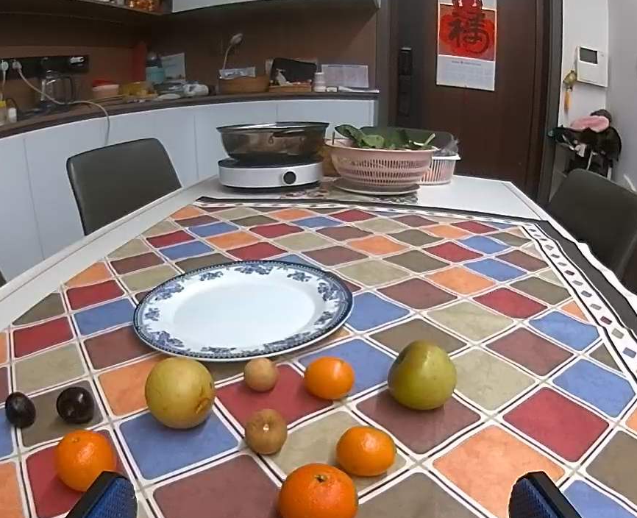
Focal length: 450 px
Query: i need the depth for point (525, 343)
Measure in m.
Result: ~0.40 metres.
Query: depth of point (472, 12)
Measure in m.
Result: ~2.20 metres.
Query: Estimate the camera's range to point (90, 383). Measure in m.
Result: ~0.34 metres.
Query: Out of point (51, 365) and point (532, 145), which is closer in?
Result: Point (51, 365).
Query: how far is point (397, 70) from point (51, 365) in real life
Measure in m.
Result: ~2.44 metres.
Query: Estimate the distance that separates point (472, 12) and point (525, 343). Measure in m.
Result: ~2.44 metres.
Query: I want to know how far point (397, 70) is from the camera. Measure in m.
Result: ~2.40 metres.
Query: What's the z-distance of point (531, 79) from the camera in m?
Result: ~2.26 metres.
